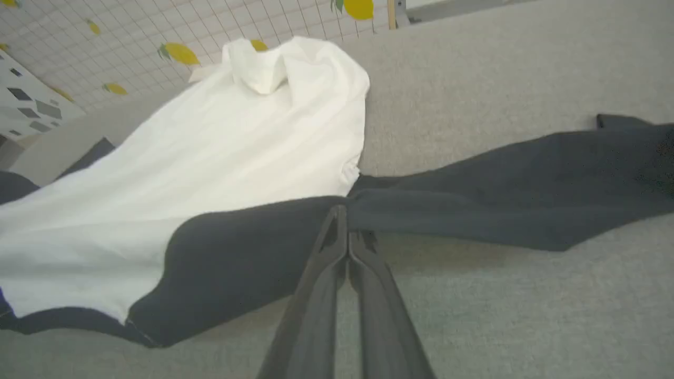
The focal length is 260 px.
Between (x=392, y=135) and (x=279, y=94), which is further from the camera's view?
(x=279, y=94)

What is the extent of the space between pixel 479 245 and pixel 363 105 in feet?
0.50

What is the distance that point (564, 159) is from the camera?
15.7cm

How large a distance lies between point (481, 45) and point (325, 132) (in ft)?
0.64

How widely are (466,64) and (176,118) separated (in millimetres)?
330

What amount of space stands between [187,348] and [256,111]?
8.71 inches

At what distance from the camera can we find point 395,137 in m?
0.22

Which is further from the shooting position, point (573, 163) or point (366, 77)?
point (366, 77)

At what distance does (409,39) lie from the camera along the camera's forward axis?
305 mm

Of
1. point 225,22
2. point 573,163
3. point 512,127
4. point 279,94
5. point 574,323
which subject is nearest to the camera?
point 574,323

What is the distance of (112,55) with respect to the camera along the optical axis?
33.33 inches

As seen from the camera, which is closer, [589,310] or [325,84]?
[589,310]

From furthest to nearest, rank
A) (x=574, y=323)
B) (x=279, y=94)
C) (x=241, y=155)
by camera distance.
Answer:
(x=279, y=94) → (x=241, y=155) → (x=574, y=323)

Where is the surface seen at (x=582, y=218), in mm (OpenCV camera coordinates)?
(136, 17, 138)

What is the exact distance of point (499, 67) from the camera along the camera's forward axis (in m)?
0.24

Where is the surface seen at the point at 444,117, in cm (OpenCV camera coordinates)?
(9.3, -6.1, 22.0)

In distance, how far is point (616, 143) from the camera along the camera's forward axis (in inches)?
5.82

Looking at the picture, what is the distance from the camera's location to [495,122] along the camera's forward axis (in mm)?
206

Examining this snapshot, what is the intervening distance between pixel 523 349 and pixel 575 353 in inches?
0.95

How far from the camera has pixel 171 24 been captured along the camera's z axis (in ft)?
2.53

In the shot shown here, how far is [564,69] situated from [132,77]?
121.3 cm

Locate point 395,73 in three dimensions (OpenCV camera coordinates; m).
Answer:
(0.063, -0.120, 0.270)

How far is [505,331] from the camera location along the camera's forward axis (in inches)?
5.32
